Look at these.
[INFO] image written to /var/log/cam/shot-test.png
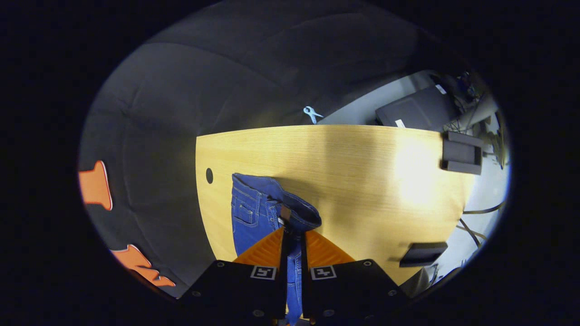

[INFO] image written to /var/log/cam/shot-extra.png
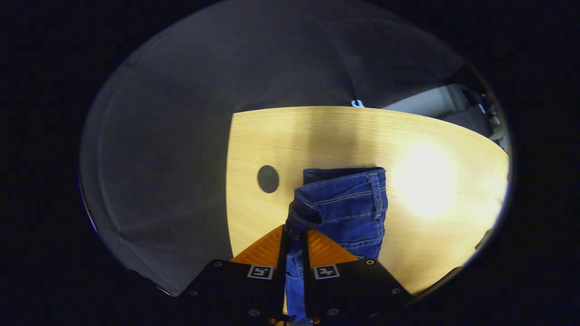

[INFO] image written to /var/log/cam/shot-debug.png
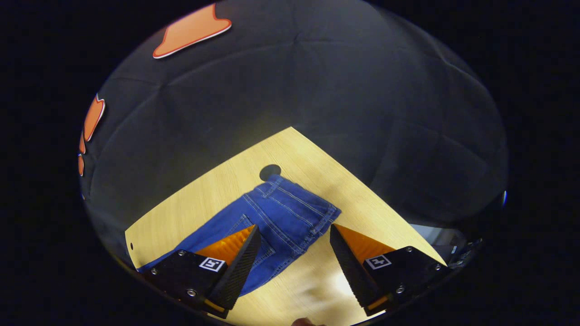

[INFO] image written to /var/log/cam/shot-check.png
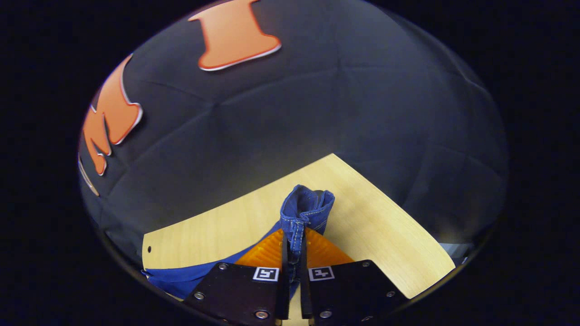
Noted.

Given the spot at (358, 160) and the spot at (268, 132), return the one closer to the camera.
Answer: Pretty sure it's the spot at (268, 132).
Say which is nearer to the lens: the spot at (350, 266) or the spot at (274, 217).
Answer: I'd say the spot at (350, 266).
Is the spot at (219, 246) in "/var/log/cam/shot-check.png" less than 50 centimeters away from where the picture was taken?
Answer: yes
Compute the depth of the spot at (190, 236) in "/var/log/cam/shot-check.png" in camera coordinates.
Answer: About 30.4 centimeters from the camera.
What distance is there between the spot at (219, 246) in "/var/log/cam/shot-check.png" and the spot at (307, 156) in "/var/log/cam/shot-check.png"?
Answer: Close to 40.6 centimeters.
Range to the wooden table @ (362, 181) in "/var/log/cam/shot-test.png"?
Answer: Roughly 17.9 centimeters from the viewpoint.
